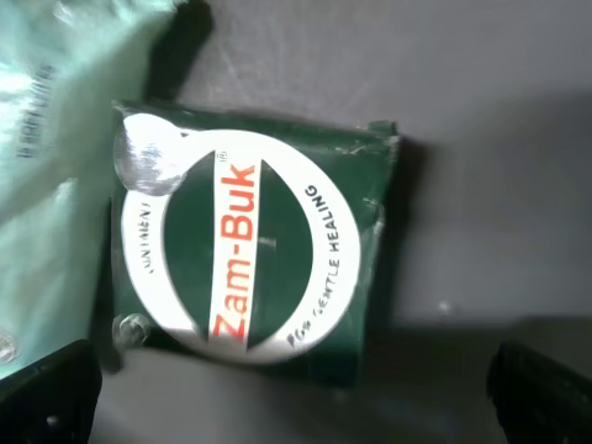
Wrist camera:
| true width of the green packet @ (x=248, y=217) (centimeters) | 6.1 |
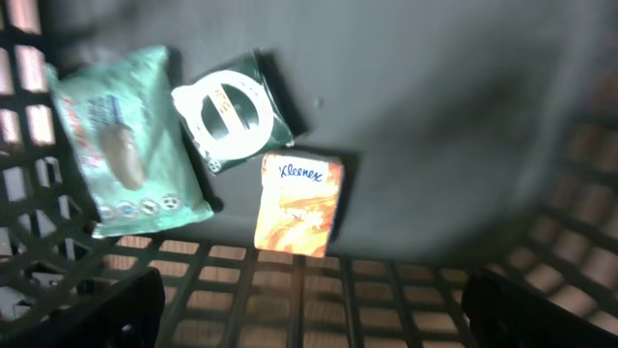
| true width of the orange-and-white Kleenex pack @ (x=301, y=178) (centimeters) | 5.1 |
